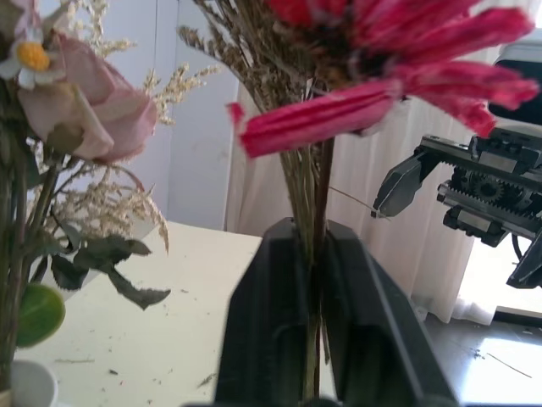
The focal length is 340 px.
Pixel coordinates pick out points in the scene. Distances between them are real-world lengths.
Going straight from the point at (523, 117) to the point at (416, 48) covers 16.7 centimetres.
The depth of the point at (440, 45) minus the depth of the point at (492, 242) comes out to -13.0 centimetres.
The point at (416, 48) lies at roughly 7.0 centimetres from the camera.
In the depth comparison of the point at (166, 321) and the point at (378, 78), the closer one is the point at (378, 78).
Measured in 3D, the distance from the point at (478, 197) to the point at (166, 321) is 35.9 centimetres.
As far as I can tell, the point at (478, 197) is 20.6 centimetres from the camera.
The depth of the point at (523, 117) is 19.0 centimetres.
